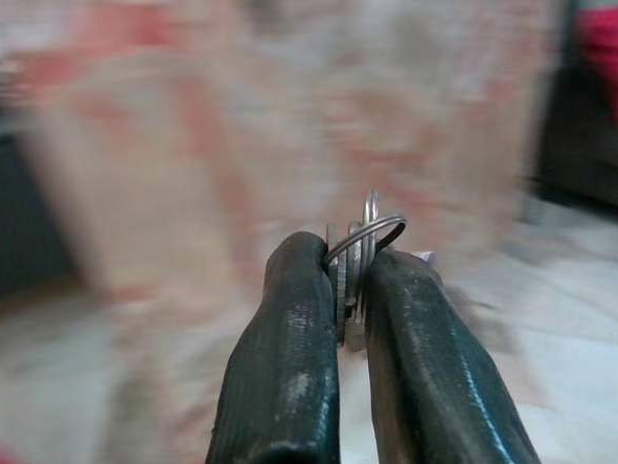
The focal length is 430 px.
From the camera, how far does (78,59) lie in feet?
1.003

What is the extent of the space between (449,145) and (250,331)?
724mm

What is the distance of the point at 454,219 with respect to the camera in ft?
2.629

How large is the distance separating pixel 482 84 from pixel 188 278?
0.605 meters

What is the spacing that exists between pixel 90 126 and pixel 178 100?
2.87 inches

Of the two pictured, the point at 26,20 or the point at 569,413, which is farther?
the point at 569,413

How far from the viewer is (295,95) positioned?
43.7 centimetres

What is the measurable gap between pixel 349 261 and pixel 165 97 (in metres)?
0.318

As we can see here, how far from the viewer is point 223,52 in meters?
0.371

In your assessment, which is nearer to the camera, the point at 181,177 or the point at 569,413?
the point at 181,177

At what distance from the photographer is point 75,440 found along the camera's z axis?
0.918 meters

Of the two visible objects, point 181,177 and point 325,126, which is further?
point 325,126

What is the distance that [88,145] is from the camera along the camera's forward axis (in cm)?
33.2

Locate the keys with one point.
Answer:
(362,240)

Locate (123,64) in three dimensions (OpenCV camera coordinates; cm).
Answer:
(-14.1, -12.7, 32.5)

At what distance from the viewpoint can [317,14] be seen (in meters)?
0.417

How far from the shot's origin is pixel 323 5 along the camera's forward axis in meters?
0.418

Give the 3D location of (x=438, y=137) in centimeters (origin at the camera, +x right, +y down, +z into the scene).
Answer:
(21.5, -15.6, 70.2)
